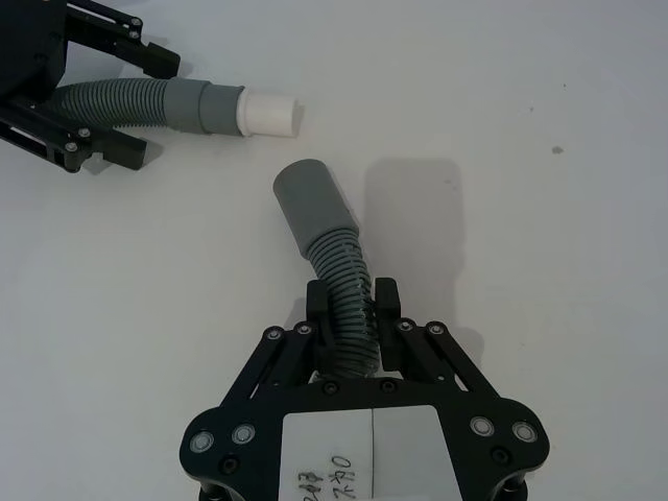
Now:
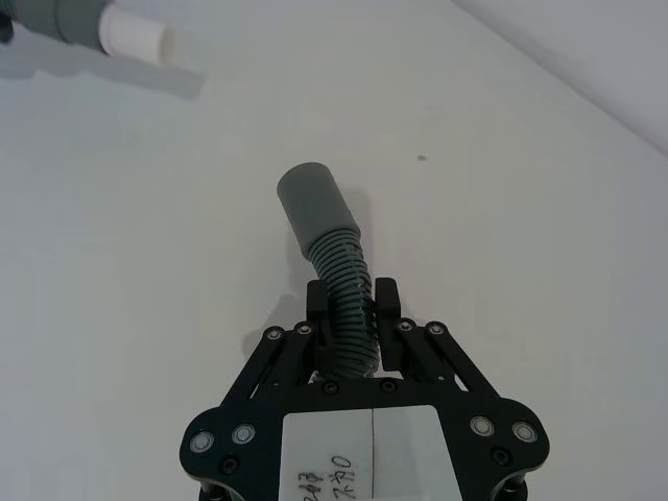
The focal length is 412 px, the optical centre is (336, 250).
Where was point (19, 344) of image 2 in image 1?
[102, 369]
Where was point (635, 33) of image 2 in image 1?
out of view
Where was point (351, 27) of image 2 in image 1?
out of view
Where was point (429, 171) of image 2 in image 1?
[559, 155]
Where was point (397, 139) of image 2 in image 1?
[514, 117]
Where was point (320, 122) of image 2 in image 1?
[418, 103]
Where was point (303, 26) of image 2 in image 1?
out of view
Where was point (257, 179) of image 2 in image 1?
[345, 176]
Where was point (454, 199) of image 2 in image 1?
[596, 191]
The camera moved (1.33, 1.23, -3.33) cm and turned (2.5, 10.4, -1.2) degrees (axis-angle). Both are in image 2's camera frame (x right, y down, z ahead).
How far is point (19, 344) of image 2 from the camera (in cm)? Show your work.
Match in image 1: (102, 369)
Lens distortion: small
With the camera's turn undone = (102, 369) rotated by (-2.5, -10.4, 1.2) degrees = (-18, 400)
Shift in y = 400 - 344 = 56 px
Pixels from centre = 400 - 250 = 150 px
Depth = (focal length × move down - pixels from centre × move ahead) / shift = (412 × 1.23 - 150 × (-3.33)) / 56 = (506.76 - (-499.5)) / 56 = 1006.26 / 56 = 18.0 cm
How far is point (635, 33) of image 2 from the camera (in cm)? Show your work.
Match in image 1: out of view, so can't triangulate
Depth ≈ 26.0 cm
